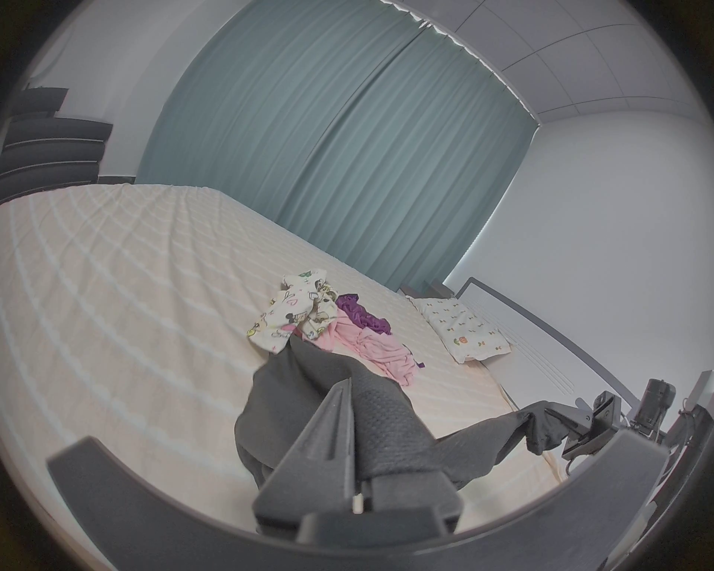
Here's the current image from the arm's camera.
[request] which of point (335, 158) and point (506, 308) does the camera see from farther away
Reply in plain English.
[reply] Point (335, 158) is further away.
[request] Distance of point (308, 131) from the lens? Round it. Reply in plain English.
[reply] It's 4 feet away.
[request] Can you measure point (506, 308) to point (308, 131)? Round it. Reply in plain English.
[reply] 6 feet
